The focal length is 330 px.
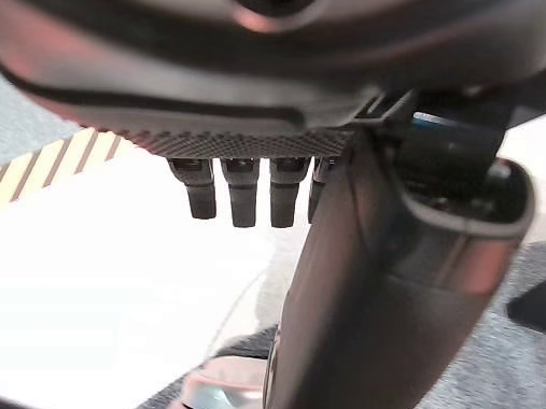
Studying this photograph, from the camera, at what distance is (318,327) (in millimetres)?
86

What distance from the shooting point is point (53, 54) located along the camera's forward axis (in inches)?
2.23

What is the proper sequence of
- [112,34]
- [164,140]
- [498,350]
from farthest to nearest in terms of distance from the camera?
[498,350] > [164,140] > [112,34]

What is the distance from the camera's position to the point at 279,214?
0.19m

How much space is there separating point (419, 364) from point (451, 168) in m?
0.05

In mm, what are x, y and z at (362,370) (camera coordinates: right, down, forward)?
(24, 44, 82)

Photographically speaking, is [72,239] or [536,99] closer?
[536,99]

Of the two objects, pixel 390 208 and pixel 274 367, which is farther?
pixel 274 367

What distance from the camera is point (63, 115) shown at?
0.07 m

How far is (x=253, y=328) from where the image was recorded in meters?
0.55

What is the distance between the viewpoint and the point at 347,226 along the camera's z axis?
0.239 ft

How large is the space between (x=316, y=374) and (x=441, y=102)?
0.07m

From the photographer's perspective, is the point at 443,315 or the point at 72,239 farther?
the point at 72,239

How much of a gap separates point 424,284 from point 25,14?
8.3cm

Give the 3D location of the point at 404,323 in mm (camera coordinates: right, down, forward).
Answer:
(30, 27, 72)

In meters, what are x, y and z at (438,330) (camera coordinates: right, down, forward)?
(0.036, 0.028, 0.070)

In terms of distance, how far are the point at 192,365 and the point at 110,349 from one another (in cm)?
14.5

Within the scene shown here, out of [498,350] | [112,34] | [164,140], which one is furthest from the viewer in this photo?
[498,350]

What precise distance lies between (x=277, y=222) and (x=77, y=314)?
1.726ft

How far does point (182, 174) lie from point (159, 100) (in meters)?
0.06

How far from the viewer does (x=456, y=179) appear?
6.6 centimetres

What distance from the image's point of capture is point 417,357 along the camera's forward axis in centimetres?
7.5

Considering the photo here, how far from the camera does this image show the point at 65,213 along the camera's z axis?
2.010ft
